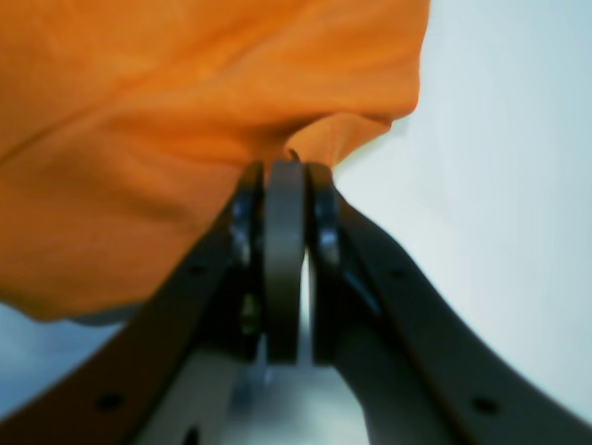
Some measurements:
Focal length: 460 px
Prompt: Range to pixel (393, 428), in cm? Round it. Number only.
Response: 7

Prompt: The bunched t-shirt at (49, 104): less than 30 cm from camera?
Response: yep

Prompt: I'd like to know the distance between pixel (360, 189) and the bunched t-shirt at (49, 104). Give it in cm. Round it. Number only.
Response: 10

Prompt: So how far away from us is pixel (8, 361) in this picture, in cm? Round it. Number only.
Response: 14

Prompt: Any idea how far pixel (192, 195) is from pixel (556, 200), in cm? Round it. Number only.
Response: 13

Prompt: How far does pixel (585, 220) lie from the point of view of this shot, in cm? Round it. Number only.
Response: 16

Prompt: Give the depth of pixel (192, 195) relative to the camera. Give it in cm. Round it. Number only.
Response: 13

